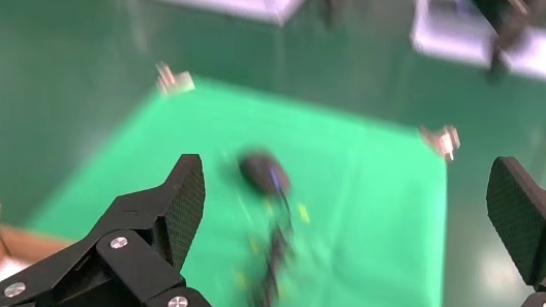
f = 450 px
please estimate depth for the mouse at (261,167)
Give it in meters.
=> 0.729
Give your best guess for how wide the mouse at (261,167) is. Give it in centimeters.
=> 6.0
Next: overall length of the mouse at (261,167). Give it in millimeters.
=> 99
